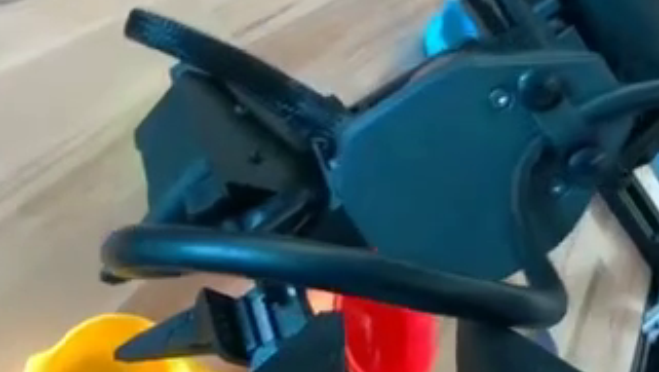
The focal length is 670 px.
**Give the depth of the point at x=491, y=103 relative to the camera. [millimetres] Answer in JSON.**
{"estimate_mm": 169}

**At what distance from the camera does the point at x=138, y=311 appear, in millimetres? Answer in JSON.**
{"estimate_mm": 356}

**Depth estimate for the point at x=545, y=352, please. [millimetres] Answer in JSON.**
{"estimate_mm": 86}

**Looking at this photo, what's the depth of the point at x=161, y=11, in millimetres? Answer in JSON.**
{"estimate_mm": 452}

